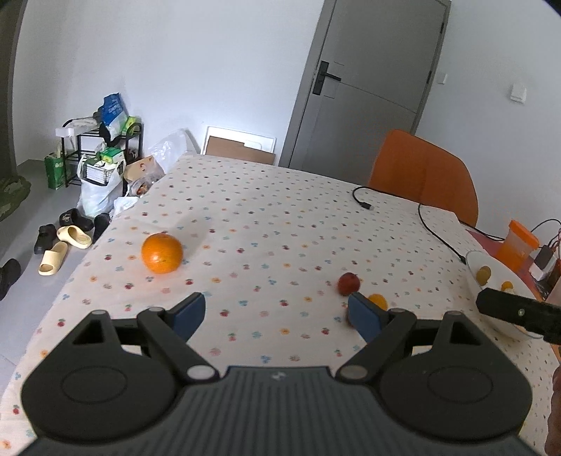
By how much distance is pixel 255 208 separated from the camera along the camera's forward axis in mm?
373

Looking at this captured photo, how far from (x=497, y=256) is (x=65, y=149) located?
240.5cm

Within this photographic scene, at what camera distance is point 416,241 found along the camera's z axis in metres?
0.42

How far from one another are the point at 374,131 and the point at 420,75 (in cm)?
56.9

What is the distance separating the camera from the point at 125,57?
4.076 feet

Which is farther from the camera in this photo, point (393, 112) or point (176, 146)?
point (393, 112)

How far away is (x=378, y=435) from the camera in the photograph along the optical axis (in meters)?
0.04

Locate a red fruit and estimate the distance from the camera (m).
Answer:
(349, 283), 0.261 m

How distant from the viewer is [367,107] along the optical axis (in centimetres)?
152.5

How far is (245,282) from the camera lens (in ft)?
0.82

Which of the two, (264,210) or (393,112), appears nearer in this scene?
(264,210)

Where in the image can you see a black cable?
(433,233)

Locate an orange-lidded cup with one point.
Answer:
[516, 244]

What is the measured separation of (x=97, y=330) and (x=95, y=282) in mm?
152

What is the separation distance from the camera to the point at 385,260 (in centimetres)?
34.2

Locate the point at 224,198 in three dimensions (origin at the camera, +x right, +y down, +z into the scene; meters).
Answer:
(-0.081, -0.054, 0.379)

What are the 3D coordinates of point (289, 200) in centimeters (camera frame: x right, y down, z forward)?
(1.5, -5.7, 42.5)

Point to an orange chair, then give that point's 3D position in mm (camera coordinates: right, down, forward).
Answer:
[422,174], at (482, -205, 775)

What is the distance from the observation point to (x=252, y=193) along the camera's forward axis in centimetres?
41.4

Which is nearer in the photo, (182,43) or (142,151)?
(182,43)

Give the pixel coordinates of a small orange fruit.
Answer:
(377,301)

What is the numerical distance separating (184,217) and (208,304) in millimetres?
140

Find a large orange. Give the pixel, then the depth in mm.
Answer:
(162, 253), 213 mm
